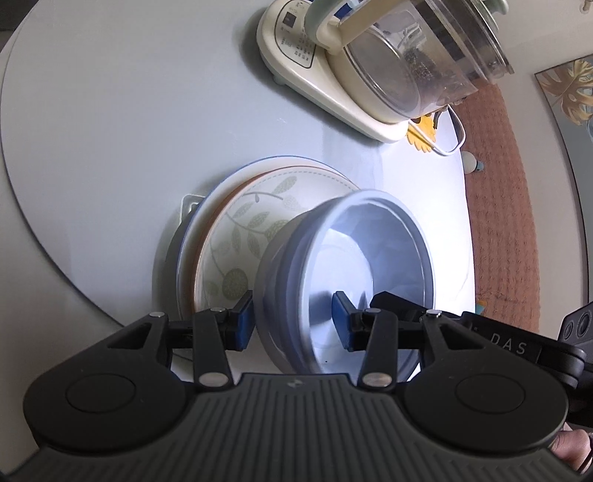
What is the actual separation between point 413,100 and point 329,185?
153 mm

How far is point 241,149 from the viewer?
0.229 meters

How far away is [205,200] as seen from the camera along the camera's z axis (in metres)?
0.167

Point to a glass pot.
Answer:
(388,69)

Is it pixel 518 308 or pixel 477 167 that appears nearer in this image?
pixel 518 308

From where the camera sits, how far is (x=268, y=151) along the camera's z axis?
0.244 m

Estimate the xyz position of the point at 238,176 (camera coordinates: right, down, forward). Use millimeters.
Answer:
(-39, -38, 181)

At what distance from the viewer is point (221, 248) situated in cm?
16.8

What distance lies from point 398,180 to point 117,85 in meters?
0.348

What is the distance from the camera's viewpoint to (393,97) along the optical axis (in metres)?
0.258

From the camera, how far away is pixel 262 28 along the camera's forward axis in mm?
221

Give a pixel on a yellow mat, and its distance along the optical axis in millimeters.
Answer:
[418, 137], 423 millimeters

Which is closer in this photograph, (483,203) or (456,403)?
(456,403)

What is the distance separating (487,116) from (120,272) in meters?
1.888

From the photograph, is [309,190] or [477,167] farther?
[477,167]

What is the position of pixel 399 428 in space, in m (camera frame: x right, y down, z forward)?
(0.021, 0.039, 0.043)

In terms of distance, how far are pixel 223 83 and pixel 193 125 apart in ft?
0.192

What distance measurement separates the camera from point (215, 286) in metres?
0.165

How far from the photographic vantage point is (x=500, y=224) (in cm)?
122.7
